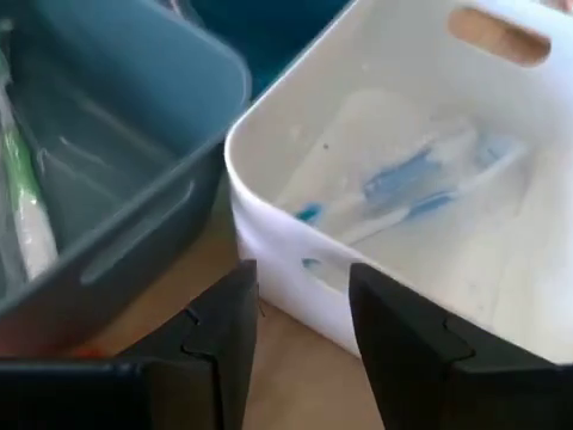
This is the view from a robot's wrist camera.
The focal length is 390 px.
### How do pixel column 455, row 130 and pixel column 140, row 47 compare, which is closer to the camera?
For pixel column 455, row 130 versus pixel column 140, row 47, closer to the camera is pixel column 140, row 47.

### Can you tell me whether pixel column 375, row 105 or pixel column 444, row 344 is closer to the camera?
Of the two, pixel column 375, row 105 and pixel column 444, row 344, the one nearest the camera is pixel column 444, row 344.

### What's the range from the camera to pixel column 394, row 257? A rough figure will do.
Pixel column 394, row 257 sits 0.20 meters from the camera.

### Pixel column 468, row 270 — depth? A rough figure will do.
The depth of pixel column 468, row 270 is 0.20 meters.

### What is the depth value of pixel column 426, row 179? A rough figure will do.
The depth of pixel column 426, row 179 is 0.23 meters.

